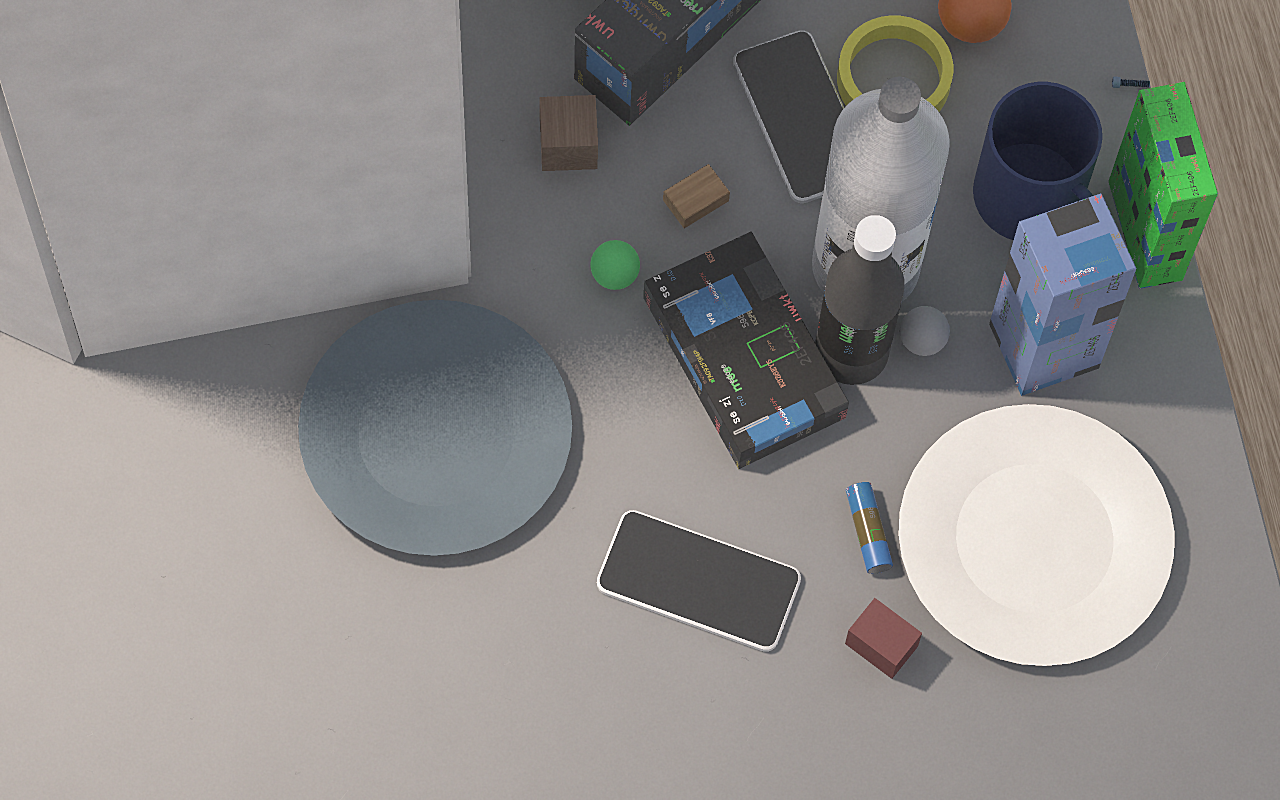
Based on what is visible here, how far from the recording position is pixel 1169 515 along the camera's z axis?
2.93 meters

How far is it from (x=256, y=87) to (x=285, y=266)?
0.32m

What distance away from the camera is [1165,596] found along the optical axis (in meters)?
2.92

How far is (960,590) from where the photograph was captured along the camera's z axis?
9.544 ft

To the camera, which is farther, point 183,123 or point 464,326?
point 464,326

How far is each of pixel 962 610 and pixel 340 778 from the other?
1.636 ft

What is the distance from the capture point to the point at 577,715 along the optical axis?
9.430ft

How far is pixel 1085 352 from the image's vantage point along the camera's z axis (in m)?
2.94

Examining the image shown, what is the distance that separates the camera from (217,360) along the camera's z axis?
9.756 feet

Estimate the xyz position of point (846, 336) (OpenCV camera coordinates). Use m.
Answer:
(0.160, -0.049, 2.891)

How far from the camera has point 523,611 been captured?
114.32 inches

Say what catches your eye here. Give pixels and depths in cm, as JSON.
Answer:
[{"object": "box", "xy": [1061, 293], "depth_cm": 279.0}, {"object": "battery", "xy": [869, 527], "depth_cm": 291.4}]

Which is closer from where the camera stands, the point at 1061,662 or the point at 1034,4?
the point at 1061,662

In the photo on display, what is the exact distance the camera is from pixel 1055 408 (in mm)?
2959

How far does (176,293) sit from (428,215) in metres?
0.21

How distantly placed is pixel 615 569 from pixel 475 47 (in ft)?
1.55

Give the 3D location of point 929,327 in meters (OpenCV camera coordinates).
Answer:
(0.230, -0.058, 2.957)

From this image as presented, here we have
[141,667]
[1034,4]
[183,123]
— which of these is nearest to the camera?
[183,123]
